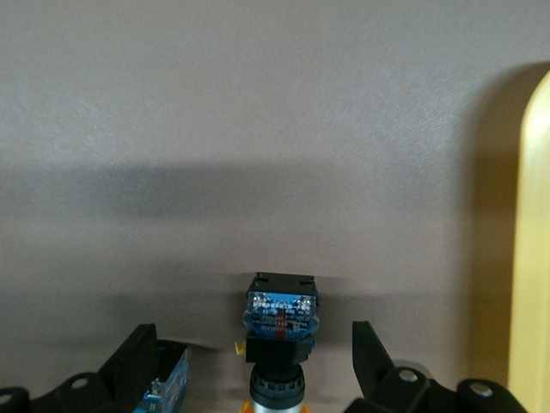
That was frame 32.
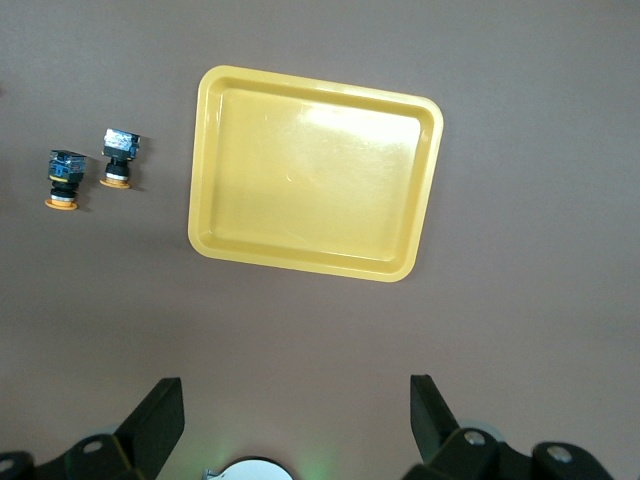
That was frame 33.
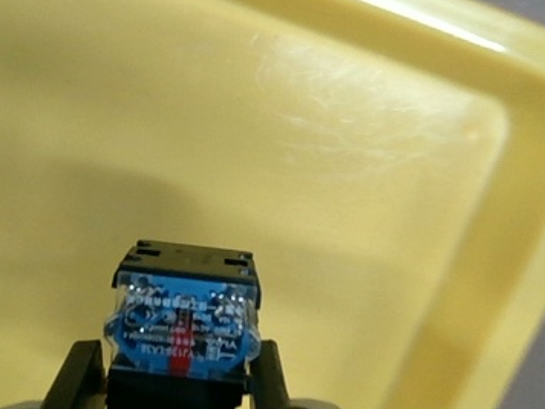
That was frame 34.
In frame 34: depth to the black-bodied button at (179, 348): 13.3 centimeters
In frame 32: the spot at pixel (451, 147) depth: 16.3 centimeters
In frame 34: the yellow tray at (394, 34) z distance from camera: 19.5 centimeters
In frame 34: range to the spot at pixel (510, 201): 21.6 centimeters
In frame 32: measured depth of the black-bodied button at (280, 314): 15.7 centimeters
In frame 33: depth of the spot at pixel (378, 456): 67.2 centimeters
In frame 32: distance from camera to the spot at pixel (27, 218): 19.1 centimeters
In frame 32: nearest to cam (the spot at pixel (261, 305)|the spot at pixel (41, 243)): The spot at pixel (261, 305)
